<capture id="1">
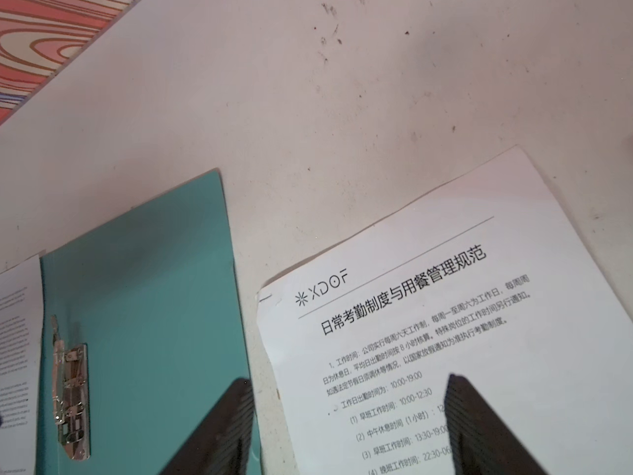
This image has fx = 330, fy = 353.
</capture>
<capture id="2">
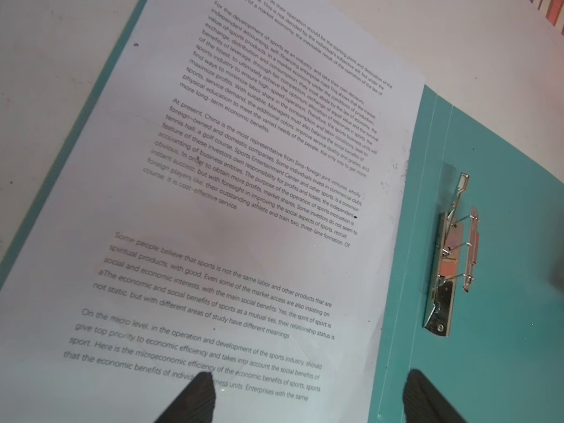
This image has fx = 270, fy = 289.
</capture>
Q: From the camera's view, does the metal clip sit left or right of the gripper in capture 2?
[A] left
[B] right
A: [B] right
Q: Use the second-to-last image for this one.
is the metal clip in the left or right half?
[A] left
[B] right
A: [A] left
